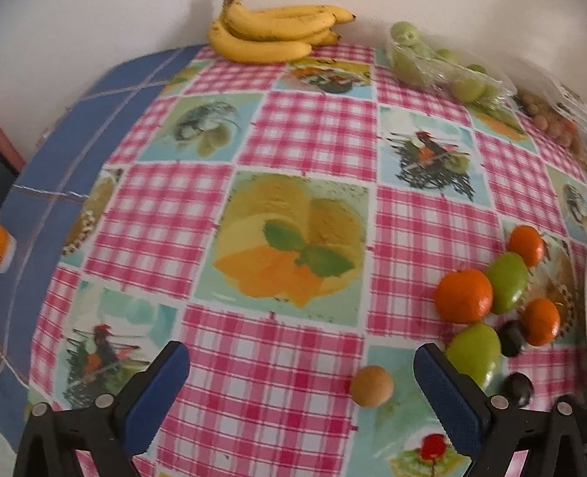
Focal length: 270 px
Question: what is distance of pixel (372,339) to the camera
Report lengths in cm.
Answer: It's 15.9 centimetres away.

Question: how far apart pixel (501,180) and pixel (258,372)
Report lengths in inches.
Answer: Looks like 11.5 inches.

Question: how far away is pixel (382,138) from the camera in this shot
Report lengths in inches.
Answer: Pixel (382,138) sits about 9.6 inches away.

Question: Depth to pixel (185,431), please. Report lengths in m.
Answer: Pixel (185,431) sits about 0.131 metres away.

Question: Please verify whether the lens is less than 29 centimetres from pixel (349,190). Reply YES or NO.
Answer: YES

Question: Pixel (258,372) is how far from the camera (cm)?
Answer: 15.2 centimetres or so.

